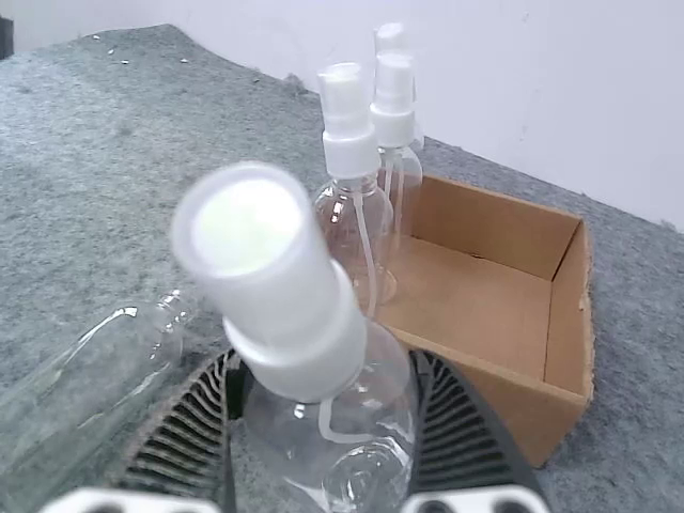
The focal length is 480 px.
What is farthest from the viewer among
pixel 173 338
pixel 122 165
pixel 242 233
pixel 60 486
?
pixel 122 165

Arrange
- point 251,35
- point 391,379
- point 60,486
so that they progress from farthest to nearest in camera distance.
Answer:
point 251,35
point 60,486
point 391,379

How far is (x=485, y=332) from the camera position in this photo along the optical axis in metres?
0.285

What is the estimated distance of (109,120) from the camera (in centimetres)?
43.7

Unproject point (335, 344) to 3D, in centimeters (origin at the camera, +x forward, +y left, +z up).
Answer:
(9.4, 0.3, -1.7)

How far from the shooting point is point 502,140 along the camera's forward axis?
0.453 meters

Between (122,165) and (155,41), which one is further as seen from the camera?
(155,41)

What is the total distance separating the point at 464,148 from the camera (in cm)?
47.6

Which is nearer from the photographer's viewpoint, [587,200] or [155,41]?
[587,200]

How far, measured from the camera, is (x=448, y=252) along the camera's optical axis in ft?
1.112

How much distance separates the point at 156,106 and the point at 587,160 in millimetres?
399

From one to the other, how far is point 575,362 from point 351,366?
0.156 metres

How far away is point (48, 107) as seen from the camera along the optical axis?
0.441 meters

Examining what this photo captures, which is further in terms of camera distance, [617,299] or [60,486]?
[617,299]

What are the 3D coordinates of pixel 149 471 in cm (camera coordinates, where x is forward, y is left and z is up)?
(8.5, 3.6, -3.8)

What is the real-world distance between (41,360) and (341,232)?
163 mm

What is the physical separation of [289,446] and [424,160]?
0.370 m

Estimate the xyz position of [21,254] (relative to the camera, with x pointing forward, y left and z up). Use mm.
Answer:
(297, 203, 2)

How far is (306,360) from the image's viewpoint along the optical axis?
0.300 ft

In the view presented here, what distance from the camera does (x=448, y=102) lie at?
46.6 centimetres

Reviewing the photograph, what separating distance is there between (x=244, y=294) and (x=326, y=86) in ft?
0.429

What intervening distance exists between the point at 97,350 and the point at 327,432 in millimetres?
186

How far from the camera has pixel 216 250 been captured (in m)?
0.072
